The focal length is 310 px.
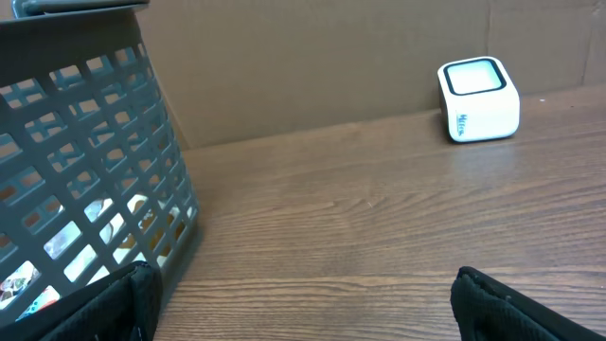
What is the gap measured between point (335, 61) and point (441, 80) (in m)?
0.200

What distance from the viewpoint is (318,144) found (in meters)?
0.568

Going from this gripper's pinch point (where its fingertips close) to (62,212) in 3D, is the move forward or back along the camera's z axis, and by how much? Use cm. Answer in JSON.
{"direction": "forward", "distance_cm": 11.5}

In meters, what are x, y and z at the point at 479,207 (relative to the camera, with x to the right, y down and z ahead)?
(0.191, 0.040, 0.333)

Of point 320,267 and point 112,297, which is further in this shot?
point 320,267

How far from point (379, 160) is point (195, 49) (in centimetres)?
44.1

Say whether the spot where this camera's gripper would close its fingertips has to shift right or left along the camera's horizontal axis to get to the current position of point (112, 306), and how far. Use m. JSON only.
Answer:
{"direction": "left", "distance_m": 0.047}

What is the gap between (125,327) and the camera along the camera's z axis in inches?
3.24

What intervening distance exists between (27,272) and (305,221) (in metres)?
0.264

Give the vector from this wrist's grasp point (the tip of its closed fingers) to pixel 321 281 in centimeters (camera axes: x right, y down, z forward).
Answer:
(1.8, 7.5, 20.8)

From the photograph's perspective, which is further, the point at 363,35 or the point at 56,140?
the point at 363,35

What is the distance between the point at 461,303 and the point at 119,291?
0.095 metres

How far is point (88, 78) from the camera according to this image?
0.240m

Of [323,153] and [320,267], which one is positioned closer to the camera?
[320,267]

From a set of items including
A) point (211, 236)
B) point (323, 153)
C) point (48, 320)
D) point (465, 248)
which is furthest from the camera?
point (323, 153)

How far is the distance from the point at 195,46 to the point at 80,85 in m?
0.439

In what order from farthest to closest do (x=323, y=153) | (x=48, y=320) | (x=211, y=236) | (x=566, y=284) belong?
1. (x=323, y=153)
2. (x=211, y=236)
3. (x=566, y=284)
4. (x=48, y=320)

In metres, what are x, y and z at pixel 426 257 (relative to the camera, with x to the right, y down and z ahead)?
(0.118, 0.083, 0.296)

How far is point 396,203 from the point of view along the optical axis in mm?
375

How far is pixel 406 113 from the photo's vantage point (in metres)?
0.595

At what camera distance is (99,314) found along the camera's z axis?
0.233 feet

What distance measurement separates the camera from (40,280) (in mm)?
192

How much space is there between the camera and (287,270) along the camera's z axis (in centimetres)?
32.6

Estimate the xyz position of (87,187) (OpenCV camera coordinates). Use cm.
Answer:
(-16.9, 1.2, 23.9)

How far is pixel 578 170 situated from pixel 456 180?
12.6 cm

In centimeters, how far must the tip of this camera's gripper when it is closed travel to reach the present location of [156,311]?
4.8

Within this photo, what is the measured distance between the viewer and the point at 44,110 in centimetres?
20.3
